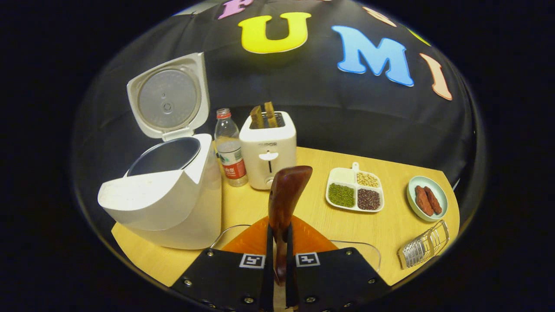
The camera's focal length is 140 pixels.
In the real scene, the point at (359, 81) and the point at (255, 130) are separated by 46.0 cm, point to point.
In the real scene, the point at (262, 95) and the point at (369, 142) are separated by 51.4 cm, point to point.
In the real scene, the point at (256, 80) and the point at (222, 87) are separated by 16.4 cm, point to point.
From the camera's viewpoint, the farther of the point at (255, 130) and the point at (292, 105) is the point at (292, 105).
